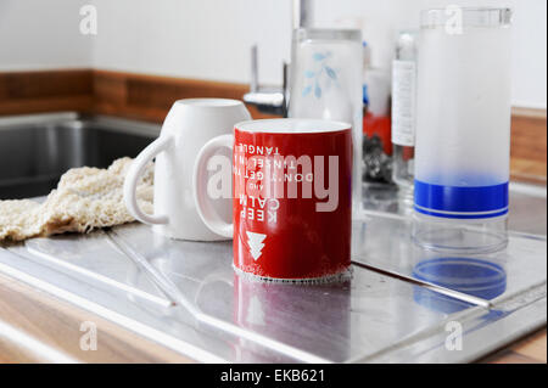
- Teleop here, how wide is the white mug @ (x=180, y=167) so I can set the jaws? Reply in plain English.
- Somewhere near 0.097m.
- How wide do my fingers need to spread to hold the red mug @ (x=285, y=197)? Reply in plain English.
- 0.094m or so.
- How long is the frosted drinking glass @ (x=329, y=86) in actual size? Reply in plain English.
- That's around 0.138m.
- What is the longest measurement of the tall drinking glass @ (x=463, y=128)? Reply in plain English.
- 0.164m or so.
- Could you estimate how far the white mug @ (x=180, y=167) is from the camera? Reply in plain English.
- About 0.762m from the camera.
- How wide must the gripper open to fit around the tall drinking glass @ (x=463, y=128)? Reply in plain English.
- About 0.063m, judging by the image.
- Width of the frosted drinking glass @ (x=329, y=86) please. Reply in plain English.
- Around 0.054m, I'd say.
